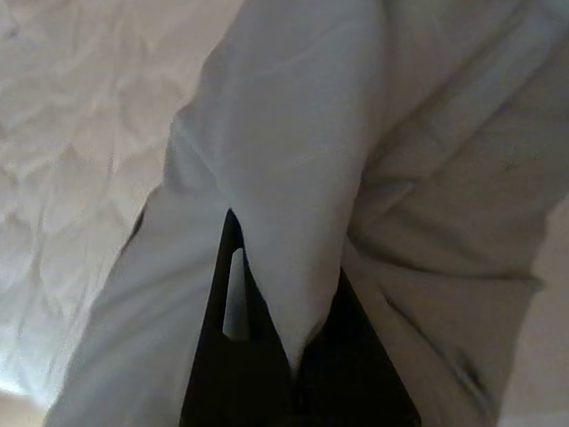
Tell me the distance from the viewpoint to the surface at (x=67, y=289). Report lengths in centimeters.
The range from the camera to the surface at (x=67, y=289) is 71.4 cm.
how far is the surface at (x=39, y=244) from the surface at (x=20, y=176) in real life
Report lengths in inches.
Going straight from the surface at (x=20, y=176) to the surface at (x=39, y=244) covers 8.8 in.
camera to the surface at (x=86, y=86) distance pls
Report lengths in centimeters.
The distance between the lens and the surface at (x=86, y=86) is 91.3 cm.
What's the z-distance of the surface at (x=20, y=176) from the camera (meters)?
The surface at (x=20, y=176) lies at roughly 0.914 m from the camera.
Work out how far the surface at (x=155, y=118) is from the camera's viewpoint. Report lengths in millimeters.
The distance between the lens and the surface at (x=155, y=118) is 766 mm.
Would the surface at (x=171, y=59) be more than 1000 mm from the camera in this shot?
no
